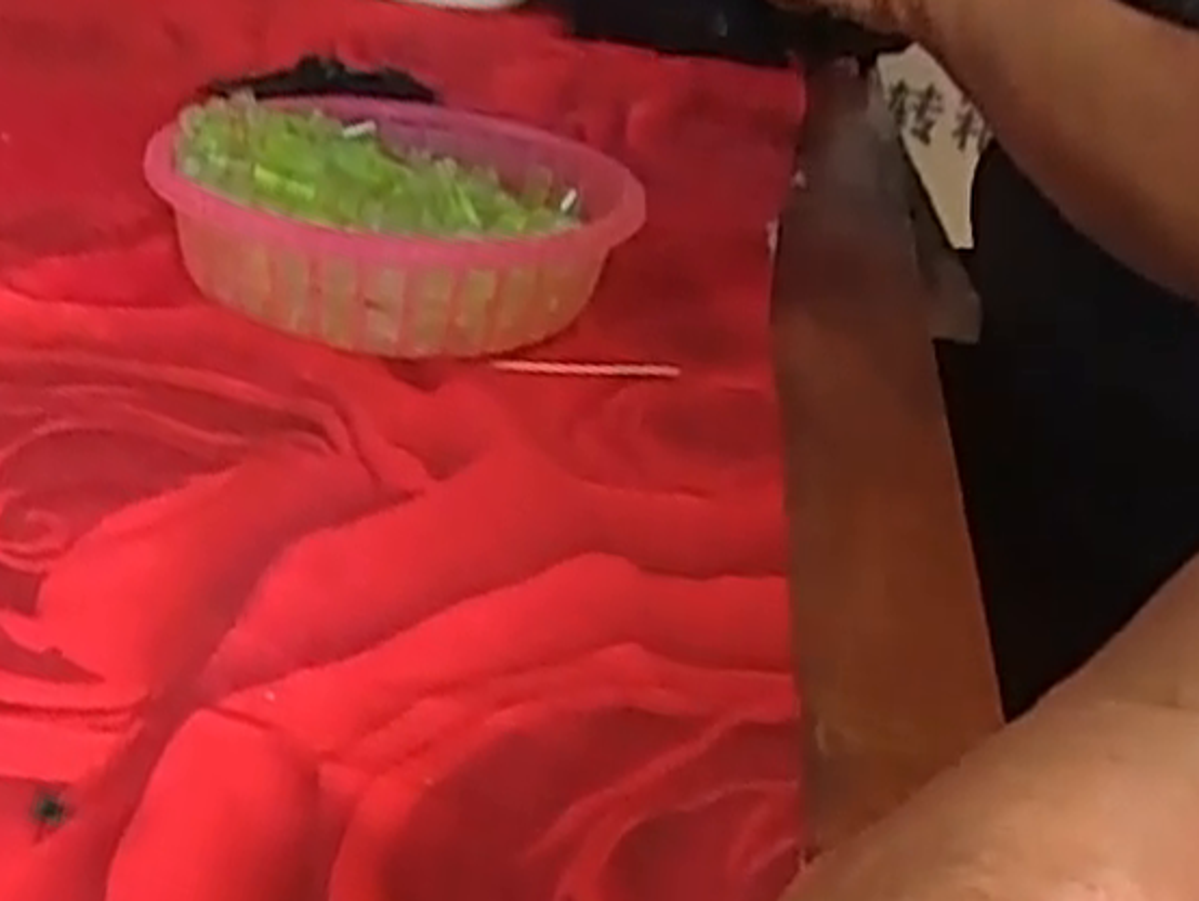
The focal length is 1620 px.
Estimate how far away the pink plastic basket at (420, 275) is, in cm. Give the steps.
Edges: (142, 158), (641, 228)
Real size: about 17.7 cm
Size in the image = sqrt((641 - 142)^2 + (228 - 158)^2) = 504 px
Depth = focal length * real size / size in the image = 1620 * 17.7 / 504 = 56.9 cm
